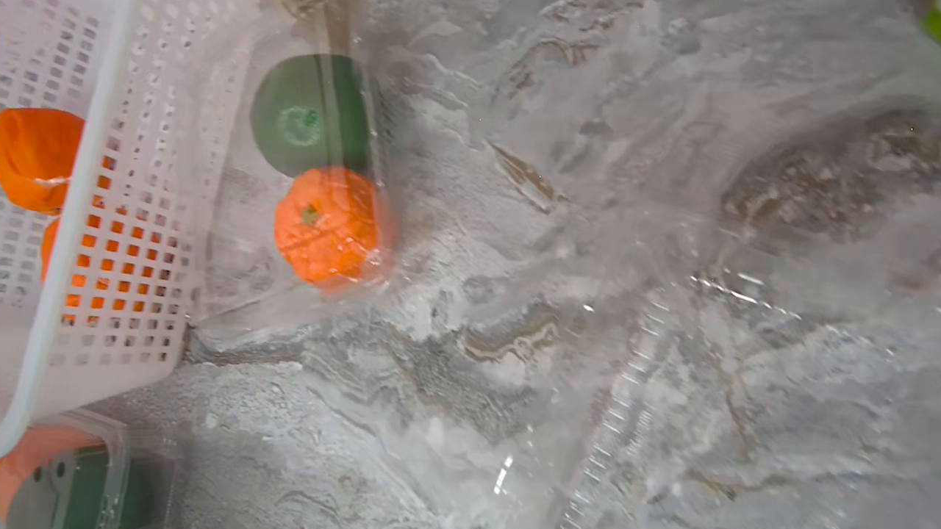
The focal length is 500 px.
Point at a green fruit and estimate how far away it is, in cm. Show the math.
Pixel: (309, 101)
Edges: (305, 55), (312, 169)
Span in the image = √((312 - 305)² + (169 - 55)²) = 114 px
Real span ≈ 5.9 cm
Depth = focal length · real span / span in the image = 500 · 5.9 / 114 = 25.9 cm
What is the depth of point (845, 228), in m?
0.207
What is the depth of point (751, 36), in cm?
23.3
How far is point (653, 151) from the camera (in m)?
0.244
